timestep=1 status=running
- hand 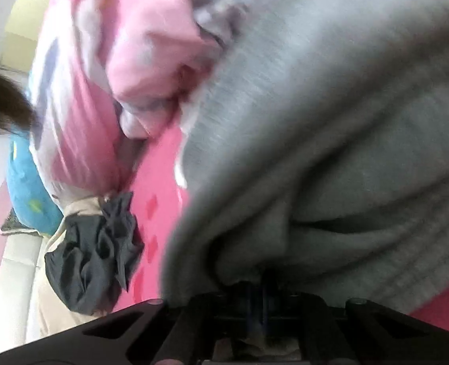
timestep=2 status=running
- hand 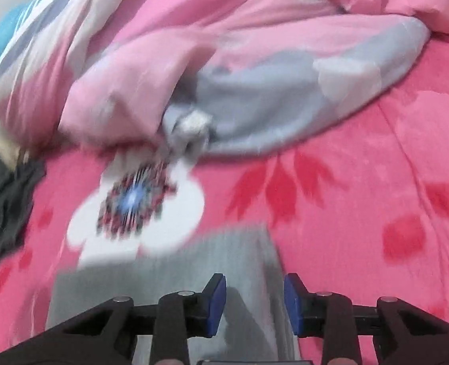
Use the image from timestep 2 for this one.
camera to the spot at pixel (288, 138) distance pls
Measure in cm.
about 33.8 centimetres

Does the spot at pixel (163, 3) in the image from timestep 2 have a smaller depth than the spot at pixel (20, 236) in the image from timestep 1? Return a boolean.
true

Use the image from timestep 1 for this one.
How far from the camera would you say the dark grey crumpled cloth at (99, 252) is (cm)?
about 53.5 centimetres

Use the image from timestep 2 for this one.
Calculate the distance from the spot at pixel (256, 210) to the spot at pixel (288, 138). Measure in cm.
about 9.9 centimetres

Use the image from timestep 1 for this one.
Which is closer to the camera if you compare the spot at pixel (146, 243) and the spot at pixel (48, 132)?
the spot at pixel (146, 243)

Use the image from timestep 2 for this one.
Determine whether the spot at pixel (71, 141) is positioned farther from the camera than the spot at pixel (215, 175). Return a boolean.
true

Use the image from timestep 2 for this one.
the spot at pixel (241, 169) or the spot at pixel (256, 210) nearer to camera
the spot at pixel (256, 210)

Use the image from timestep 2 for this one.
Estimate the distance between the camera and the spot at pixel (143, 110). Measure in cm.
about 35.1 centimetres

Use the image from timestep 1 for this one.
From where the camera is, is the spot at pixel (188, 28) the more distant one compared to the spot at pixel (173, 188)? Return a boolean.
false

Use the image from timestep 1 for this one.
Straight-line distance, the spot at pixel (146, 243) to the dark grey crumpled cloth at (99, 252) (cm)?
about 13.0 centimetres

